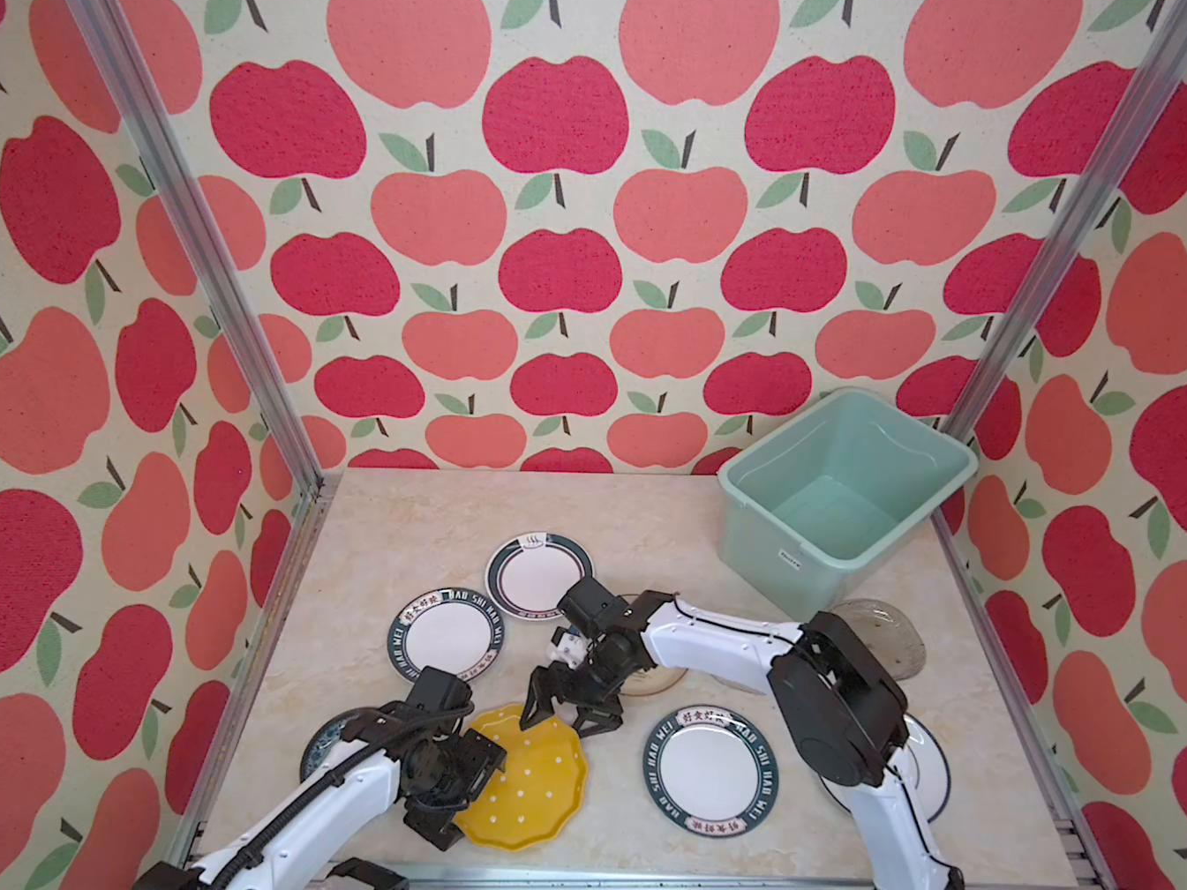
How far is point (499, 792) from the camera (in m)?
0.855
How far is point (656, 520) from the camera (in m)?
1.177
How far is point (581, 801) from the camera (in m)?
0.838
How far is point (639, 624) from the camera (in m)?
0.712
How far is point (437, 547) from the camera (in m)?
1.136
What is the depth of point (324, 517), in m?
1.196
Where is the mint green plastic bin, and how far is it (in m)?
(800, 513), 1.192 m
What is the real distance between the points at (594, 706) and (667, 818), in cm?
17.1
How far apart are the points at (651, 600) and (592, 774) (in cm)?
29.9
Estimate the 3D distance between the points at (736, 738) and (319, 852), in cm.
57.9
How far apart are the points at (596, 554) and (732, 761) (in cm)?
40.9
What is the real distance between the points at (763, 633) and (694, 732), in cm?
36.7
